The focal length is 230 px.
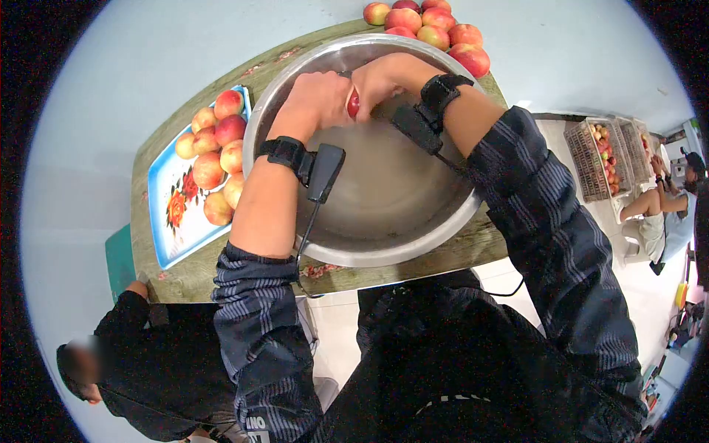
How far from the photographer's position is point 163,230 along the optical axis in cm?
44.4

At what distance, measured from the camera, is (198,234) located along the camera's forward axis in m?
0.42

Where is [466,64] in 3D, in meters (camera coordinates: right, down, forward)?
(0.171, -0.293, 0.280)

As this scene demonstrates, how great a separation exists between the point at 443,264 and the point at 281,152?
0.28 meters

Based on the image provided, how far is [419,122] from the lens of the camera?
0.23m

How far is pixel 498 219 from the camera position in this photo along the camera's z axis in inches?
8.18

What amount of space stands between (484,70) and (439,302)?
1.483 ft

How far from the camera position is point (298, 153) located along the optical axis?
9.44 inches

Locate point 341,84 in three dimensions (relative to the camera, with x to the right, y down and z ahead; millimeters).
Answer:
(-35, -211, 268)

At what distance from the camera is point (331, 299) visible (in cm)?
151.0

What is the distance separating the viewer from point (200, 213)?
0.41 metres

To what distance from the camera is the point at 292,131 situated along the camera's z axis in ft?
0.78

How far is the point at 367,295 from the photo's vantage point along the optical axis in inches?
19.79

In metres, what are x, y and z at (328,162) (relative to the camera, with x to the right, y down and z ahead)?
(-0.045, -0.084, 0.254)
